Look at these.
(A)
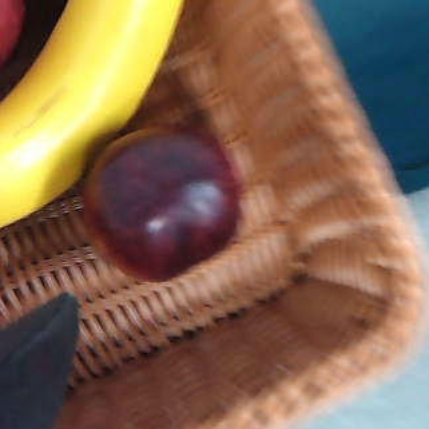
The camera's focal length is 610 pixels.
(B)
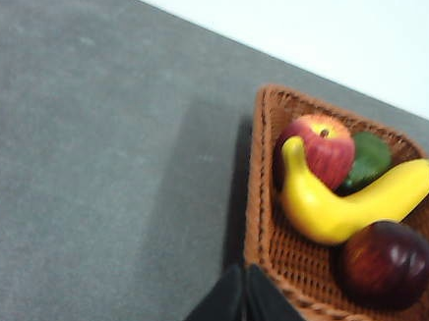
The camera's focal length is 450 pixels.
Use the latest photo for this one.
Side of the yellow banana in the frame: right.
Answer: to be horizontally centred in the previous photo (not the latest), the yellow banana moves right.
